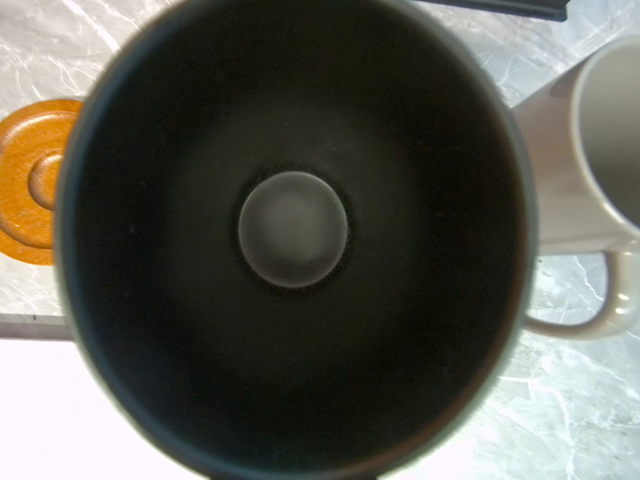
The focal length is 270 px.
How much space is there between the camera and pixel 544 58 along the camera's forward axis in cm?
25.9

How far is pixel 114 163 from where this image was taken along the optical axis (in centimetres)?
5.7

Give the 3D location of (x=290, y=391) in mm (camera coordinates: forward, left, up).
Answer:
(83, 10, -43)

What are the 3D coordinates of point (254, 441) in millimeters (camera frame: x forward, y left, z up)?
(62, 15, -43)

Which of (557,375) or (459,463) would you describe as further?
(557,375)

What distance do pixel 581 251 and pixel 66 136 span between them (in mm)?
304

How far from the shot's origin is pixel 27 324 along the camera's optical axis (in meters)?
0.163

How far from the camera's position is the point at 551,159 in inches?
4.54

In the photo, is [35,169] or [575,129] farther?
[35,169]

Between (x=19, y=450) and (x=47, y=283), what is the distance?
0.318ft

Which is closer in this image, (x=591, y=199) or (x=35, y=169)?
(x=591, y=199)

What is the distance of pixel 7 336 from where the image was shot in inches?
6.29

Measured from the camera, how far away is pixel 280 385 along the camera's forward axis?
0.084m

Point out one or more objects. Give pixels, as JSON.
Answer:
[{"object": "black cup", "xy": [293, 228]}]

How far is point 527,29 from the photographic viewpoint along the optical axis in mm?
260

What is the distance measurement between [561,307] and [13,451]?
1.305 feet

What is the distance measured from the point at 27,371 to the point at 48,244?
0.077 meters

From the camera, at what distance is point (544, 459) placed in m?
0.221
